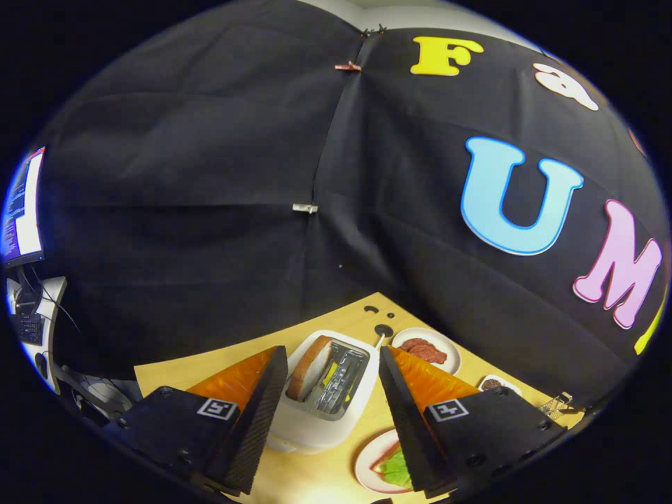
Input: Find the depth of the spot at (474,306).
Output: 55.1 cm
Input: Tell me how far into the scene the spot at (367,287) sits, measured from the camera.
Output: 87.1 cm
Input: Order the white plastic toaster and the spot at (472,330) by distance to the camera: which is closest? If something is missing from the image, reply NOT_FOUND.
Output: the white plastic toaster
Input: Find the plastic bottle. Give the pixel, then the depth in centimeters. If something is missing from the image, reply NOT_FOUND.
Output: NOT_FOUND
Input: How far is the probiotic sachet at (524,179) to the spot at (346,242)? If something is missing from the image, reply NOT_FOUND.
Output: NOT_FOUND
